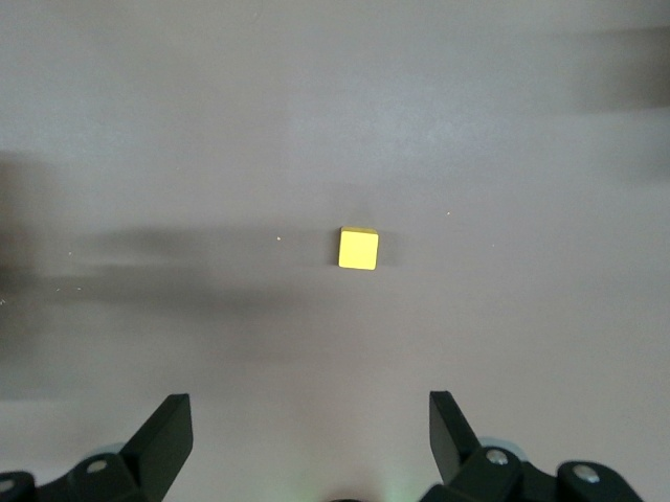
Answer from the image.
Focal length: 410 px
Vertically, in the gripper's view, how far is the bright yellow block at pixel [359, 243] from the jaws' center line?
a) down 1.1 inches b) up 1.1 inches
b
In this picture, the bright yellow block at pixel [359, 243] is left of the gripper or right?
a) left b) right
b
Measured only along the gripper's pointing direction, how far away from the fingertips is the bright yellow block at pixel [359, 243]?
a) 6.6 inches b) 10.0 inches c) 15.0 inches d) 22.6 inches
c
